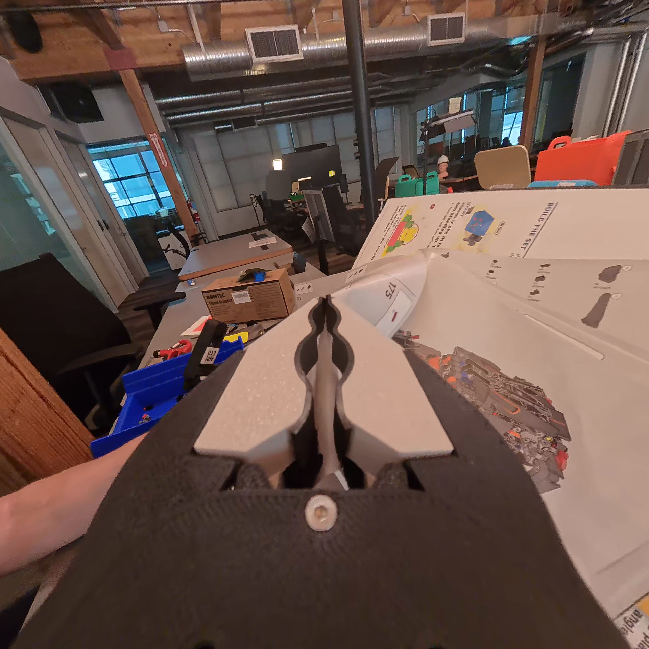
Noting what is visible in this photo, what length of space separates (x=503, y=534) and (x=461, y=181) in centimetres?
511.6

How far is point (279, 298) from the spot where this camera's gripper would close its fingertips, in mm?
801

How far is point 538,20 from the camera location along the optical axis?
14.864 ft

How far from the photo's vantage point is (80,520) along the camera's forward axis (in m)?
0.379

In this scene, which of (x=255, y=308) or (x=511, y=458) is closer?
(x=511, y=458)

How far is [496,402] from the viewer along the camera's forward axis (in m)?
0.197

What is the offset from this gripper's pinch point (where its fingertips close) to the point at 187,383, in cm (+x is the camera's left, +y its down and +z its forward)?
(23.6, 11.6, 31.4)

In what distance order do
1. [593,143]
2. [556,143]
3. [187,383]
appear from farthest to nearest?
[556,143], [593,143], [187,383]

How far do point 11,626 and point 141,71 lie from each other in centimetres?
594.3

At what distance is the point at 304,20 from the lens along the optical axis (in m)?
3.876

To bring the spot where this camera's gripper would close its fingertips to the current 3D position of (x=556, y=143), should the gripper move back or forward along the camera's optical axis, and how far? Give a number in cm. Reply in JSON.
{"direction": "forward", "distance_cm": 152.5}

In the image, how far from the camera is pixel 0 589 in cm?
43.7

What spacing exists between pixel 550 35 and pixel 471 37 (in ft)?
6.072

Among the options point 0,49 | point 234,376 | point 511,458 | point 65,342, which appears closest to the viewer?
point 511,458

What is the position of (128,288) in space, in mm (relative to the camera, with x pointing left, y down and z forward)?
(3379, -615, 4697)

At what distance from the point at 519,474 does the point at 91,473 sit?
540 millimetres

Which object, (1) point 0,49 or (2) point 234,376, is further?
(1) point 0,49

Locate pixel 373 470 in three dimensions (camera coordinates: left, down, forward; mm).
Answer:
(-13, 38, 71)

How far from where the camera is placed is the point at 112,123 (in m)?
4.635

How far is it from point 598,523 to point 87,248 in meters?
5.303

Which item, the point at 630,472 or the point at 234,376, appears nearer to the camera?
the point at 234,376

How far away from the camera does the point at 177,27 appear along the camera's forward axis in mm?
3655

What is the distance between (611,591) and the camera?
13.8 cm

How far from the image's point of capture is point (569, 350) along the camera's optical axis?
18.9 centimetres

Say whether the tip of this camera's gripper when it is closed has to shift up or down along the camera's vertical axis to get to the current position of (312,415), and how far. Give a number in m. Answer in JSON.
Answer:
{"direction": "down", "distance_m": 0.041}

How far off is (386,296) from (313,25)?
19.496 ft

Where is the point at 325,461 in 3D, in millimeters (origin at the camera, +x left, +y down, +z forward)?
(0, 65, 130)
